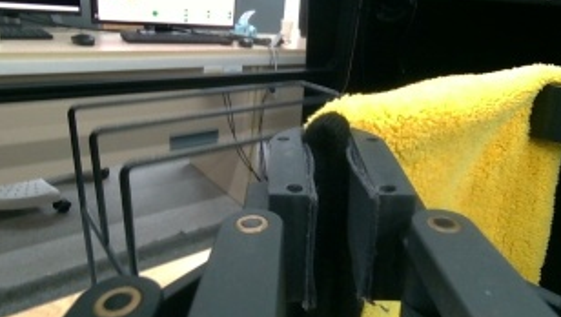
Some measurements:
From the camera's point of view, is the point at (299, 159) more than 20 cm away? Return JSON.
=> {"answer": false}
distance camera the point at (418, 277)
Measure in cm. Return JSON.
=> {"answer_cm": 7.2}
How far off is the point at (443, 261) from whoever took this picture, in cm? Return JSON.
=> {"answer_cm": 6.2}
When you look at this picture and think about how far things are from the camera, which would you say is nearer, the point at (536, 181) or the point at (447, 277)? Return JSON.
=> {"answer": "point at (447, 277)"}
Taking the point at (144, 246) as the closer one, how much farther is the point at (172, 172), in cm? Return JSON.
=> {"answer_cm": 58.8}
